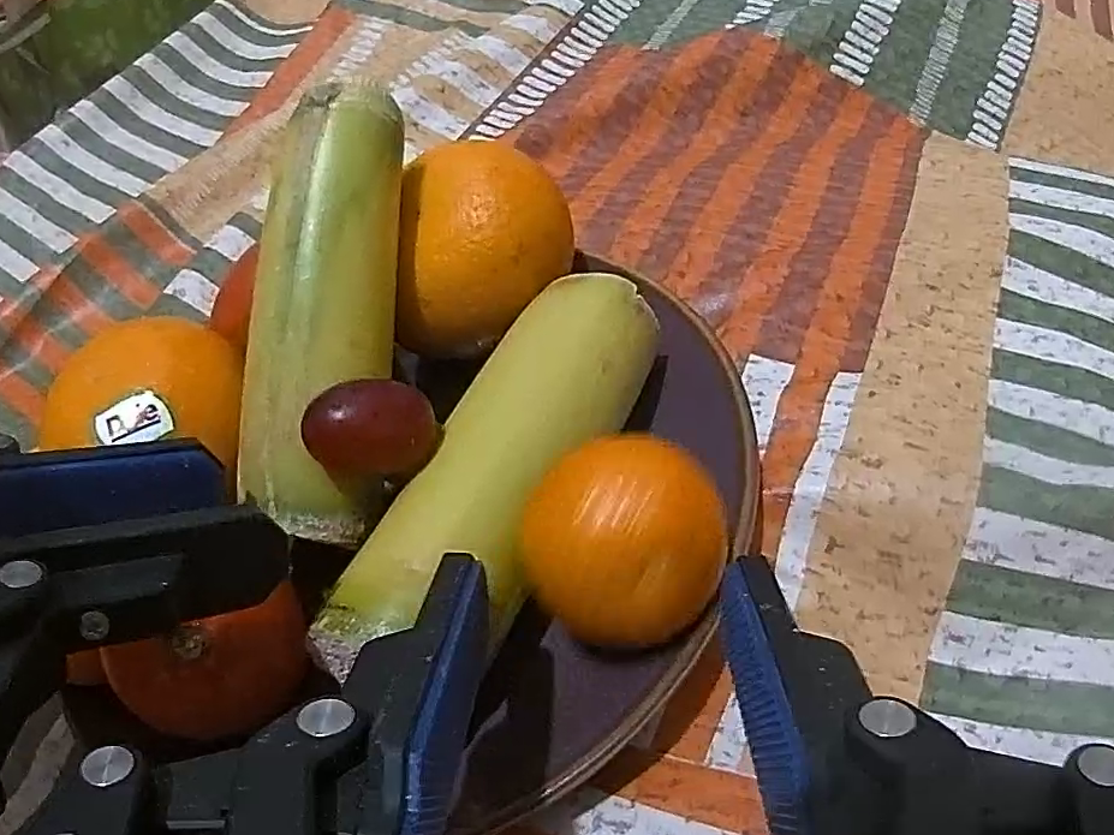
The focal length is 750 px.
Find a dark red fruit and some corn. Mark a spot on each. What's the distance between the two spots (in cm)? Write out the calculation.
Dark red fruit: at (369, 423), depth: about 14.2 cm
Corn: at (329, 244), depth: about 15.8 cm
Difference across the image: about 4.3 cm
Depth difference = 15.8 - 14.2 = 1.6 cm
Total distance = sqrt(difference across the image^2 + depth difference^2) = sqrt(4.3^2 + 1.6^2) = 4.6 cm
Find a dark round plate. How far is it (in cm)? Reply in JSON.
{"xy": [563, 705], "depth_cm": 12.8}
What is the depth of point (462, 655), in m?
0.095
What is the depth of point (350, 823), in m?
0.065
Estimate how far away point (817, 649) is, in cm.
9.1
